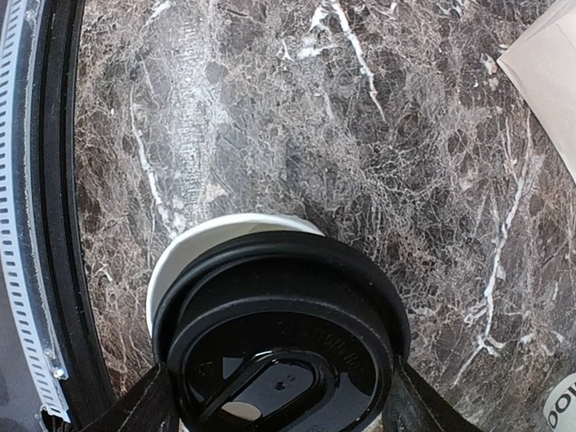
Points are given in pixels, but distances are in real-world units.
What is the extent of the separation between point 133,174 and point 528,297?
1.070 feet

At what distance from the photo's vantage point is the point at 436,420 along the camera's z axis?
0.058 m

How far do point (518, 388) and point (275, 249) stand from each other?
0.963 ft

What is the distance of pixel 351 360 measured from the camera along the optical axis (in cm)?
8.3

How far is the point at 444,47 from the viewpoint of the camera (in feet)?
0.625

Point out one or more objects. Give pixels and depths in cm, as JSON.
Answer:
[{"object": "black lid", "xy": [280, 340], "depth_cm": 8.2}]

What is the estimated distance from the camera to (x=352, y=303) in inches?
3.22

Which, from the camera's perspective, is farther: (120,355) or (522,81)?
(120,355)

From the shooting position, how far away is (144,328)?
236 mm

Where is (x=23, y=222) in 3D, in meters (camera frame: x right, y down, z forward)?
(-0.250, 0.006, 0.233)

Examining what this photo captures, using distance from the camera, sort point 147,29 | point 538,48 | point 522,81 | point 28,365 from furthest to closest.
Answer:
point 28,365, point 147,29, point 522,81, point 538,48

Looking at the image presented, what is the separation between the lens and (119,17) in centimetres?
20.6

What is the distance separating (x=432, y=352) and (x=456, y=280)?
0.199 ft

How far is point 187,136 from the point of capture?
21.4 cm

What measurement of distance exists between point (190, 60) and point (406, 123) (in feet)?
0.516

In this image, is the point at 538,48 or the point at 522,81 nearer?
the point at 538,48

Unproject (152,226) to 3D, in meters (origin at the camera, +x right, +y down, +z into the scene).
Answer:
(-0.100, 0.008, 0.224)

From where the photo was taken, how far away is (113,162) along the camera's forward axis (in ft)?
0.724
